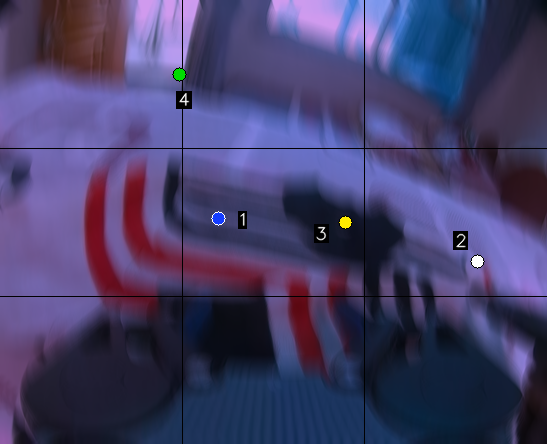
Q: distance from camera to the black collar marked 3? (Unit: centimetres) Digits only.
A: 26.0
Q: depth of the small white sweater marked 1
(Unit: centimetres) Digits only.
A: 21.7
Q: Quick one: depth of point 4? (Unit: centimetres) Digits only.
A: 259.4
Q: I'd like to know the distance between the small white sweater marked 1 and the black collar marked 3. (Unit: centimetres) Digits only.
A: 13.0
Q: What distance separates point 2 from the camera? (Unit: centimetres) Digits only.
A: 31.0
